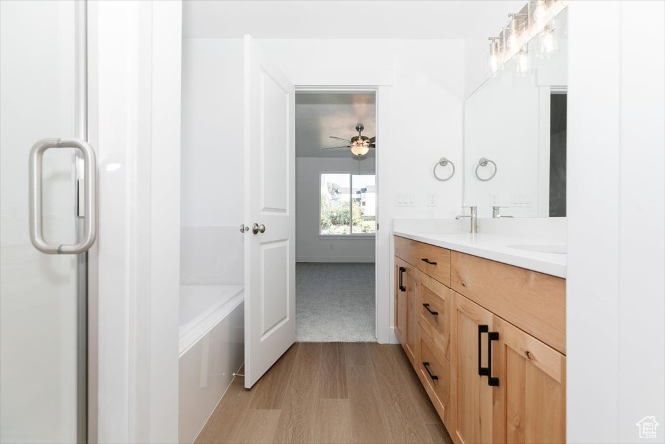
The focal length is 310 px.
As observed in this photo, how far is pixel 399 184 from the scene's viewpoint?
235 centimetres

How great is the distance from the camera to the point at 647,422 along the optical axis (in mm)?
371

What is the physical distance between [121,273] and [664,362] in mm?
955

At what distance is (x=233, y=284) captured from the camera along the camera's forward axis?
2.32 meters

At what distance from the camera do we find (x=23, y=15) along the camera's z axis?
0.62 m

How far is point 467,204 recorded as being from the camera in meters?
2.29

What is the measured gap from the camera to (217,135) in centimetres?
237

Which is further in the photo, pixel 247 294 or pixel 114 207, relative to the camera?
pixel 247 294

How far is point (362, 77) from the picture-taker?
7.65 feet

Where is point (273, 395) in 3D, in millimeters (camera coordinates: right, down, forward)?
(-299, 883, 1562)

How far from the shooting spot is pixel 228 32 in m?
2.30

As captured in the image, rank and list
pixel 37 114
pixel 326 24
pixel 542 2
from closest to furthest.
pixel 37 114 < pixel 542 2 < pixel 326 24

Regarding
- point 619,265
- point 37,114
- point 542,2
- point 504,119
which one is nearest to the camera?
point 619,265

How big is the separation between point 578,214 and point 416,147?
6.52 ft

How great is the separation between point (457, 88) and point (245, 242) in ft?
6.43

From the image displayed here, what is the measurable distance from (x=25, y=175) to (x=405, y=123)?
2.19m

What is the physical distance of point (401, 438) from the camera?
1245 mm

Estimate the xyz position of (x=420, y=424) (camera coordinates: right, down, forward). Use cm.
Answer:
(38, 88, 133)

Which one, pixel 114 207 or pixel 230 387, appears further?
pixel 230 387

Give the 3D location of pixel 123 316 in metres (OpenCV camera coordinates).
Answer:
(-0.49, 0.22, 0.72)

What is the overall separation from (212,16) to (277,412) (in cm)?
248

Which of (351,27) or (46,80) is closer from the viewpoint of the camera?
(46,80)

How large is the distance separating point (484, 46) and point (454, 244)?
1.61 meters
